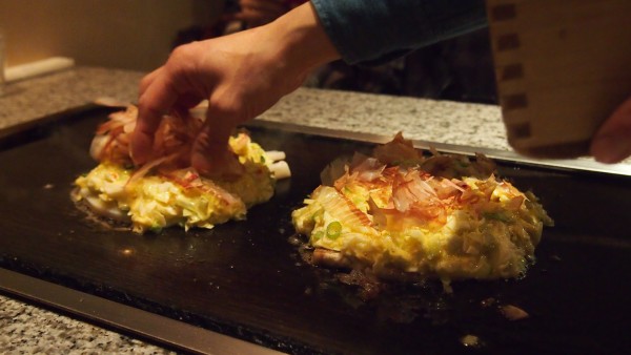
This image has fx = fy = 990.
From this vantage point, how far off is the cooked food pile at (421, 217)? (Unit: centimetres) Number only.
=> 65.8
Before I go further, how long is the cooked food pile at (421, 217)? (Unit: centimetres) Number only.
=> 17.5
